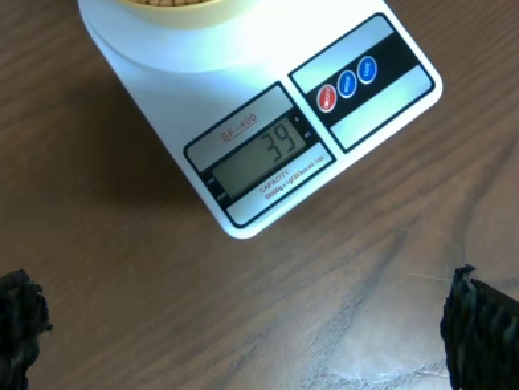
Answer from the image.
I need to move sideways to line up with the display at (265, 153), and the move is 0.4 inches right.
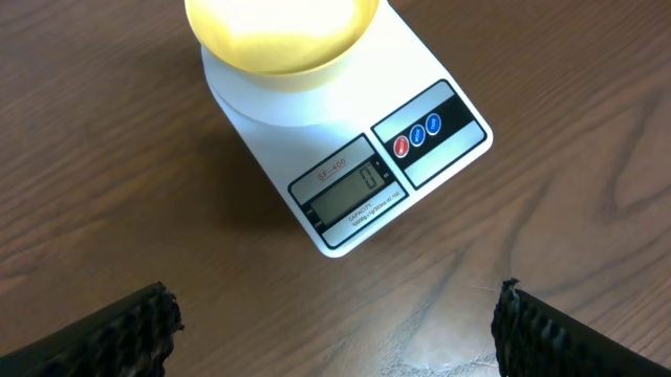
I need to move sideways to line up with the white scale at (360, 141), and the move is 0.6 inches right.
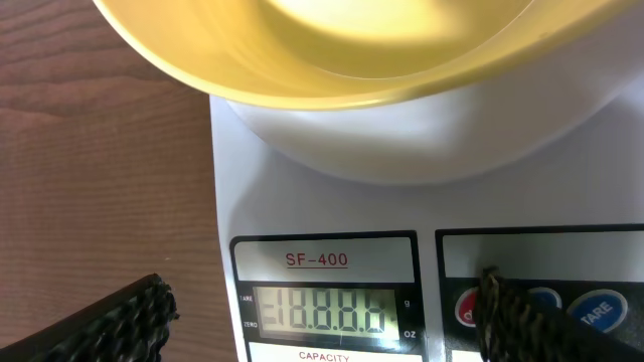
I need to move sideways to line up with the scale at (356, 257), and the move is 0.4 inches right.
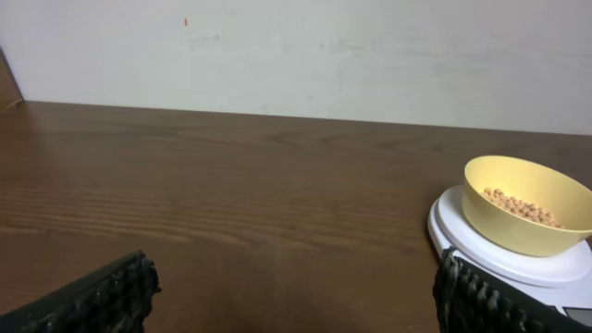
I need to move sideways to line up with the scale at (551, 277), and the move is 8.8 inches right.
